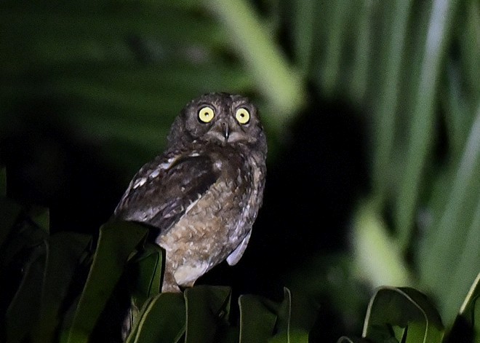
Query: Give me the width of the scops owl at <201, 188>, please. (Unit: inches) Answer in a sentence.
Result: The width across the scops owl at <201, 188> works out to 4 inches.
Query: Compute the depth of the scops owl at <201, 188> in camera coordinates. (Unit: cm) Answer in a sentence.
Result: Seen from the camera, the scops owl at <201, 188> lies at a depth of 92 centimeters.
